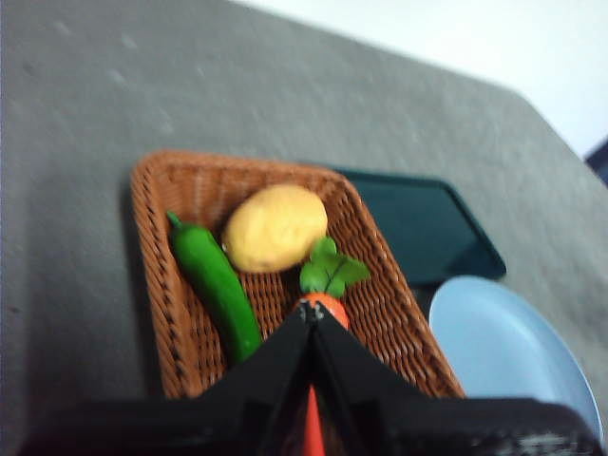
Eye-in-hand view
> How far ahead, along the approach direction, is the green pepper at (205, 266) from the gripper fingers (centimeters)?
Looks like 15.4cm.
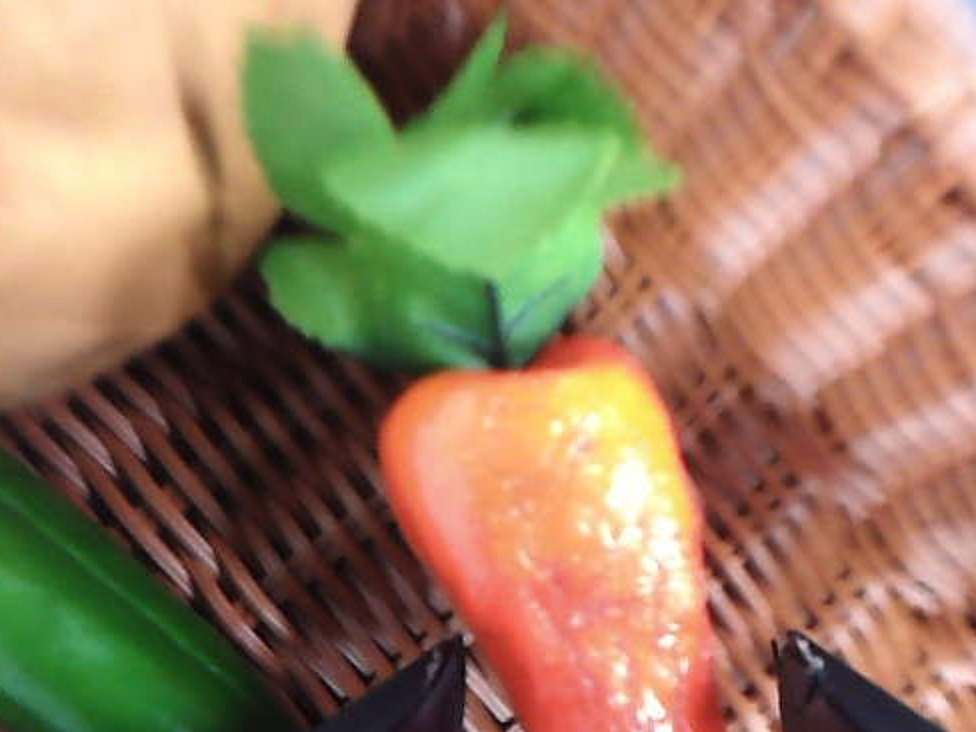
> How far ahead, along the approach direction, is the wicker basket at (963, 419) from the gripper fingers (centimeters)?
Looks like 1.8cm.
